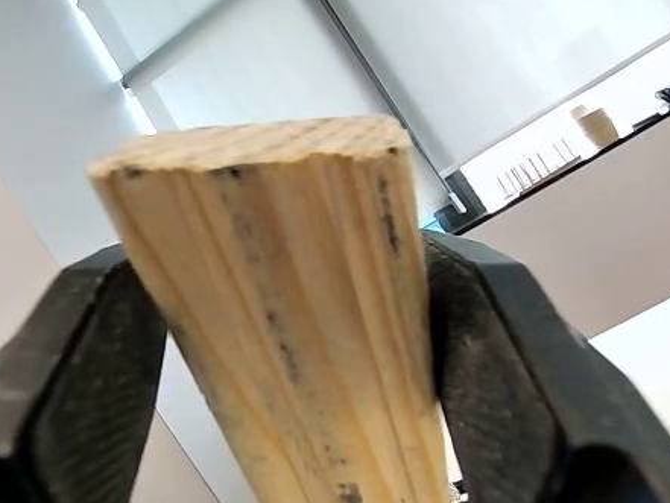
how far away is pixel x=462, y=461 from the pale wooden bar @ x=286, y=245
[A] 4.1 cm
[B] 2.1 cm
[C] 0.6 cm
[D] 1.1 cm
[A]
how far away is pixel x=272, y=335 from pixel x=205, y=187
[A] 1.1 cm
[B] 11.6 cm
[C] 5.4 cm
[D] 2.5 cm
[D]
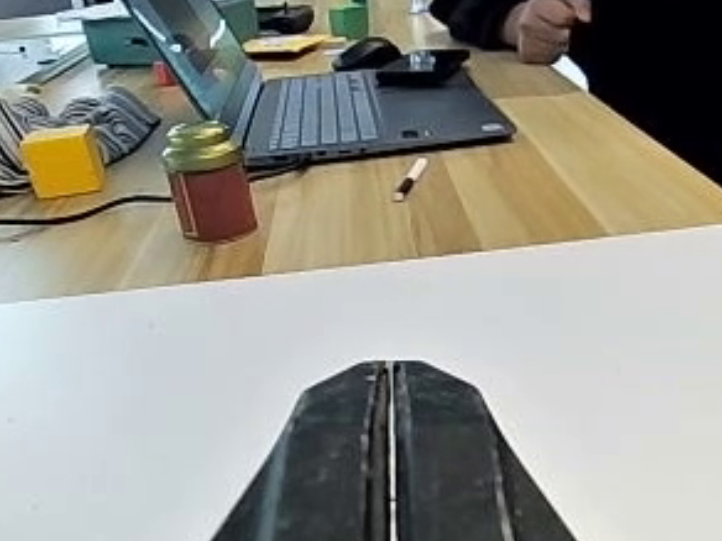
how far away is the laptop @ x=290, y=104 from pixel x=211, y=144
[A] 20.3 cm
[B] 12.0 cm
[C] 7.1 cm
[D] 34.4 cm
[D]
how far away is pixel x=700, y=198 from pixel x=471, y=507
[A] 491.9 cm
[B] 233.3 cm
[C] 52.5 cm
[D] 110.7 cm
[C]
